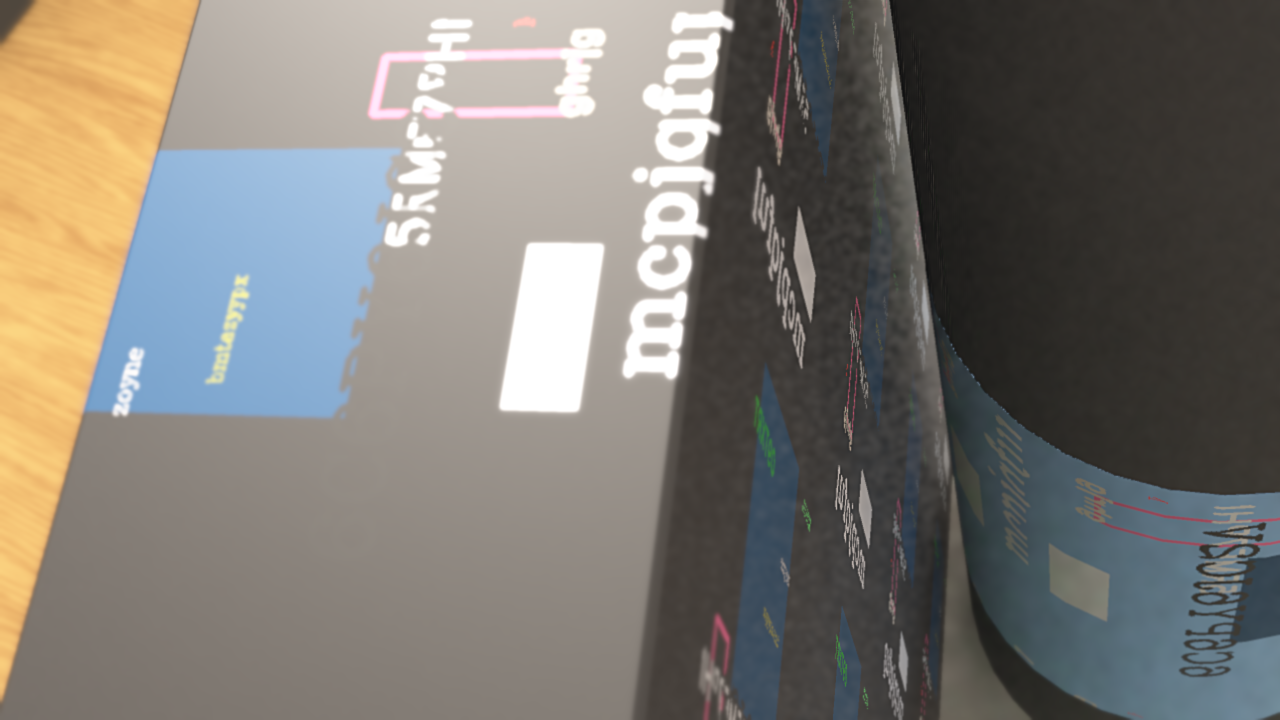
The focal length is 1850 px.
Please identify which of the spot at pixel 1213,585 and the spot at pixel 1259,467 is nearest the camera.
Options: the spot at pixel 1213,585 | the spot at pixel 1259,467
the spot at pixel 1259,467
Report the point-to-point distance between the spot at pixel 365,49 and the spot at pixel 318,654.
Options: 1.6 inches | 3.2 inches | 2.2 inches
2.2 inches
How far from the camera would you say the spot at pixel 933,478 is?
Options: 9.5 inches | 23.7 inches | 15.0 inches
15.0 inches
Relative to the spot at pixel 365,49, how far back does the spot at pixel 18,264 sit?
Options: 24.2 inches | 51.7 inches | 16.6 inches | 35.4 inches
51.7 inches
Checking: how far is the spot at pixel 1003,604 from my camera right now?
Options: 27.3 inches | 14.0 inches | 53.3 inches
14.0 inches
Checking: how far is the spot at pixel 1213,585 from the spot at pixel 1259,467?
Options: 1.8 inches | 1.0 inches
1.8 inches
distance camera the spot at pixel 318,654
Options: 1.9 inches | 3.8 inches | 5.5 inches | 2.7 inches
5.5 inches
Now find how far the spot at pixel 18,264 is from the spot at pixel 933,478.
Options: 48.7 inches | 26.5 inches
48.7 inches
